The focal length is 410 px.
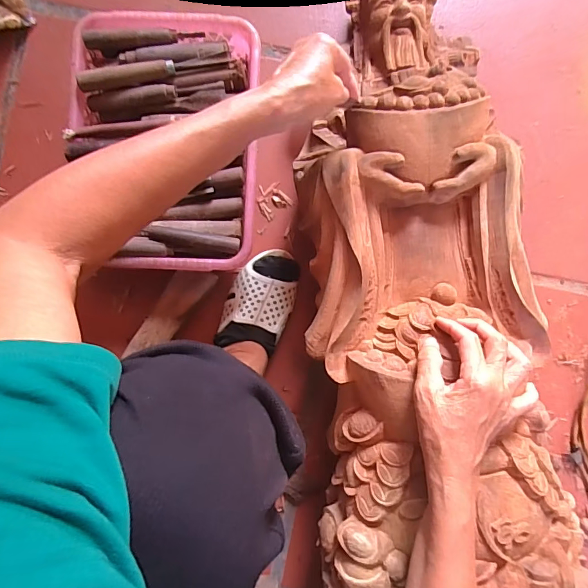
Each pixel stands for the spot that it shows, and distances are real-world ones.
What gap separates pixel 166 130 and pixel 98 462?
0.807 ft

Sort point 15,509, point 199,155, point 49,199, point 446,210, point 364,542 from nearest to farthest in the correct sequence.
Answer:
point 15,509, point 49,199, point 199,155, point 364,542, point 446,210

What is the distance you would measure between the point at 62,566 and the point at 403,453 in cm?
35.6

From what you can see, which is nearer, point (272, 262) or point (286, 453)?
point (286, 453)

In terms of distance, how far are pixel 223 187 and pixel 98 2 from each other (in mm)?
349

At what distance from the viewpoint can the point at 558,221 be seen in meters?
0.586

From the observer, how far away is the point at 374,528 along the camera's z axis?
1.334 ft

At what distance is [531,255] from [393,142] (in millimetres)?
323

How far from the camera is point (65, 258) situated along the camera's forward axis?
10.08 inches

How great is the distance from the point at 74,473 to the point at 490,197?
0.445 metres

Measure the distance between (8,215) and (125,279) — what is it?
343 millimetres

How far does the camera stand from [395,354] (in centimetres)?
42.5

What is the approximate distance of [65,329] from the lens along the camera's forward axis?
19.7cm

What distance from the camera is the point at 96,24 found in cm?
51.4

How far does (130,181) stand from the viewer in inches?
10.94

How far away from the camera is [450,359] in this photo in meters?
0.391

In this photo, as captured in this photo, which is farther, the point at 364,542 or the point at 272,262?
the point at 272,262

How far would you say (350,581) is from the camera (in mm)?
399

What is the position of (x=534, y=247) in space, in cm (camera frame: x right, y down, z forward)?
(35.3, -6.8, 60.1)

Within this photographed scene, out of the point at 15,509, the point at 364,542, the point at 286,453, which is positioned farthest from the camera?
the point at 364,542

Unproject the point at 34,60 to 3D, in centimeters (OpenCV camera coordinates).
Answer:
(-37.9, -34.2, 59.7)

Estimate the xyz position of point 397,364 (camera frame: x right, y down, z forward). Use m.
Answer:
(0.105, 0.071, 0.415)
